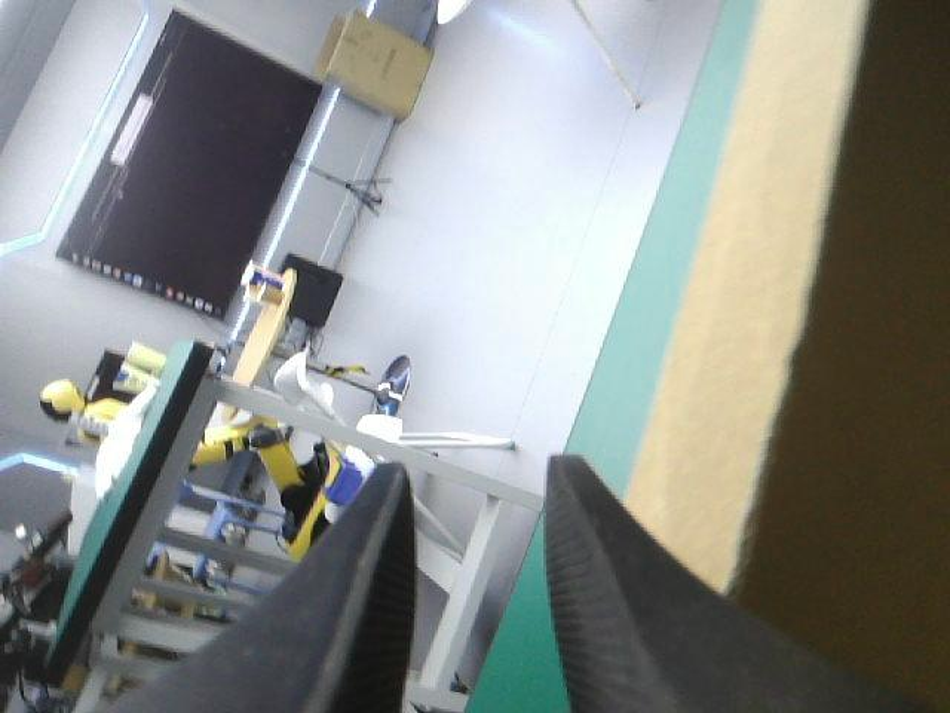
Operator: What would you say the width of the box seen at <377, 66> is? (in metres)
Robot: ~0.93 m
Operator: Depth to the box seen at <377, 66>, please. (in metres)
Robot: ~6.55 m
